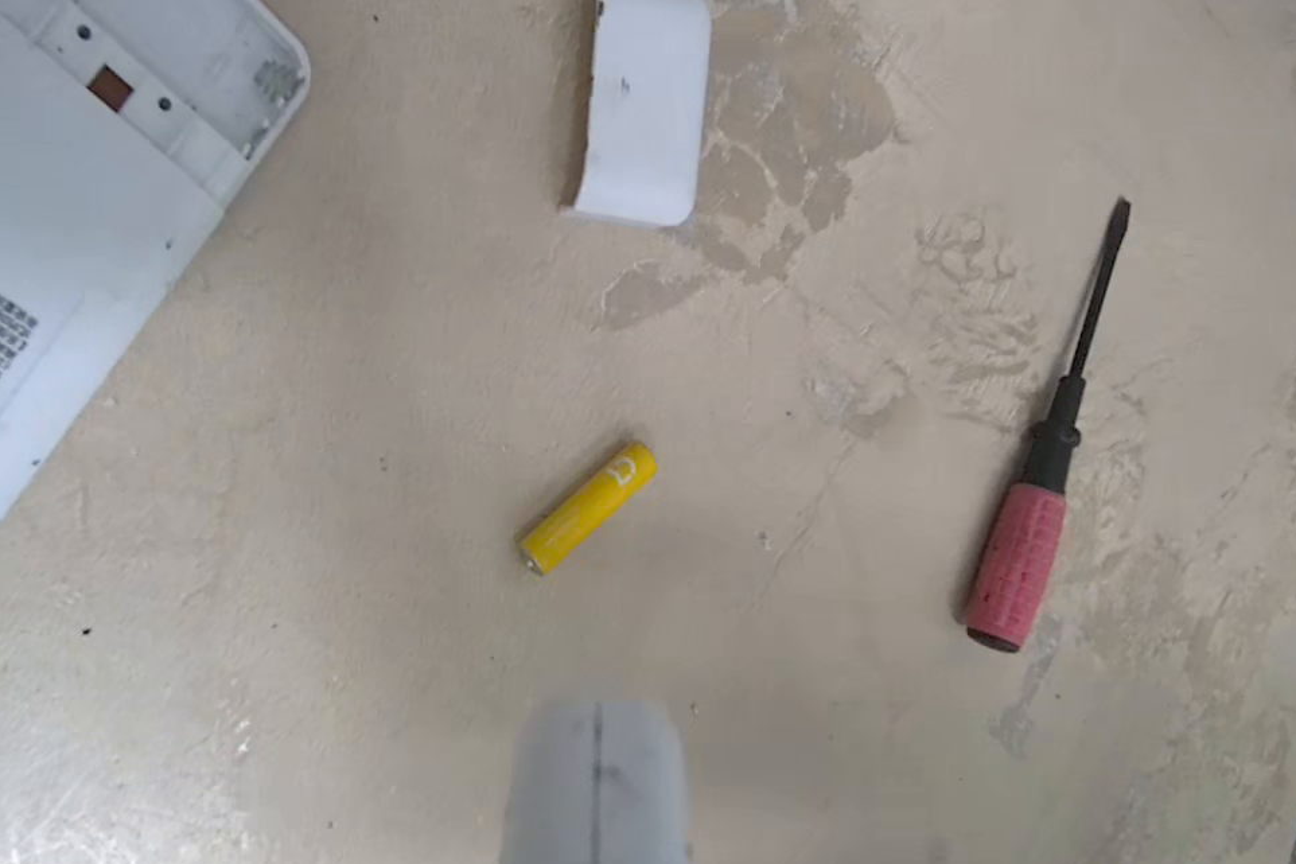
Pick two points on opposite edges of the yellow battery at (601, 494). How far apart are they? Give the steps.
Actual size ≈ 4.4 cm
Edges: (526, 564), (650, 450)
Apparent size = √((650 - 526)² + (564 - 450)²) = 168 px
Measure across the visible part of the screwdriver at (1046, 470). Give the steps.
Actual size ≈ 16.1 cm
Edges: (990, 646), (1128, 217)
Apparent size = √((1128 - 990)² + (646 - 217)²) = 451 px
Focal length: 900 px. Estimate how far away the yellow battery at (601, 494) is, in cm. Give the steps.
Depth = focal length · actual size / apparent size = 900 · 4.4 / 168 = 23.6 cm
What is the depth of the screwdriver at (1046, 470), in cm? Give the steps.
Depth = focal length · actual size / apparent size = 900 · 16.1 / 451 = 32.1 cm
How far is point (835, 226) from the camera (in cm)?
27.2
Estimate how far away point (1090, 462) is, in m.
0.362
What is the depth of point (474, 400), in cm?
22.4
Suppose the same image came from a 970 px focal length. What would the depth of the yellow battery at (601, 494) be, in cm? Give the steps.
Depth = focal length · actual size / apparent size = 970 · 4.4 / 168 = 25.4 cm
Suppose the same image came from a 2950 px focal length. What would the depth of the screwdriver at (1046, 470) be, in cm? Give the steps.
Depth = focal length · actual size / apparent size = 2950 · 16.1 / 451 = 105.3 cm
